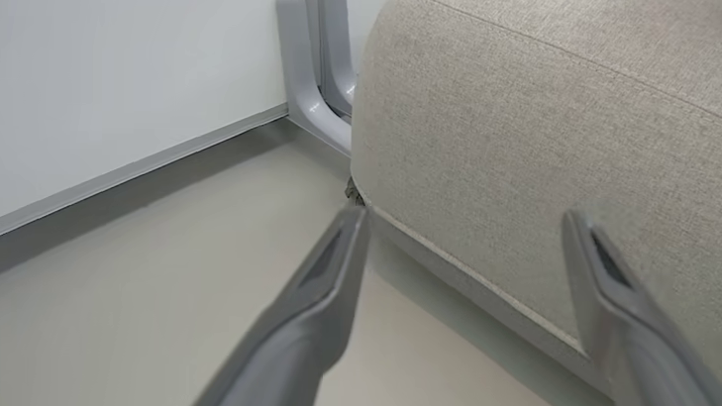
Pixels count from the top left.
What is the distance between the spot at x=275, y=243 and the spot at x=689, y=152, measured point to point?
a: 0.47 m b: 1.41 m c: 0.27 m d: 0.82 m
a: 0.47 m
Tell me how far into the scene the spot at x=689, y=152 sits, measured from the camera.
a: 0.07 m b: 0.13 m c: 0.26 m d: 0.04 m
c: 0.26 m
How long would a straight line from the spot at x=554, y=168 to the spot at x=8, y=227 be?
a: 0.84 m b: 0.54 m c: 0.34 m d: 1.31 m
b: 0.54 m
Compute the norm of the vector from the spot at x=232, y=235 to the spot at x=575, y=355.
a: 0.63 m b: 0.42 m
b: 0.42 m
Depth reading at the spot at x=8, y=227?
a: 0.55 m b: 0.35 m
a: 0.55 m
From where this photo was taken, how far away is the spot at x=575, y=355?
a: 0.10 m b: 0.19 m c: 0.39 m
c: 0.39 m
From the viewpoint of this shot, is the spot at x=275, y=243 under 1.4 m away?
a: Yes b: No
a: Yes
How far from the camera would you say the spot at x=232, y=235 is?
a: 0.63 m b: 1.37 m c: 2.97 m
a: 0.63 m
